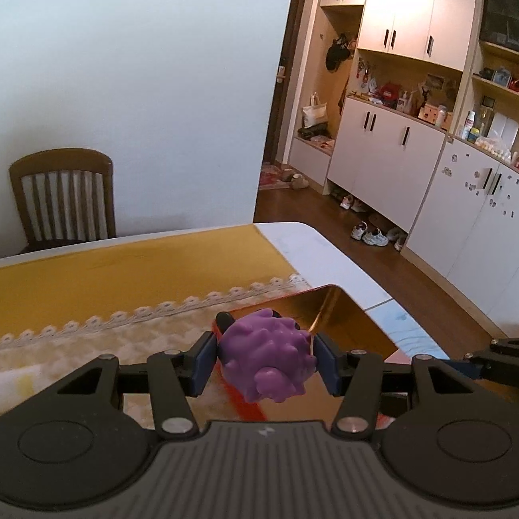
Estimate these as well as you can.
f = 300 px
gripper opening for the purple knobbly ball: 4.5 cm
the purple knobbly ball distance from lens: 13.3 cm
